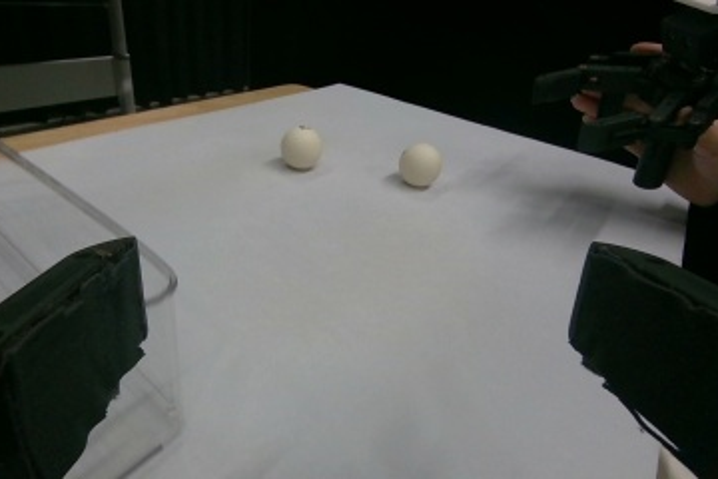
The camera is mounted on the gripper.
Width-wise, the marked ball at (300, 148) comes in at 38mm.
distance from the plain ball at (419, 166) to the marked ball at (300, 148) is roughly 111mm
Seen from the camera, the marked ball at (300, 148) lies at a depth of 403mm.
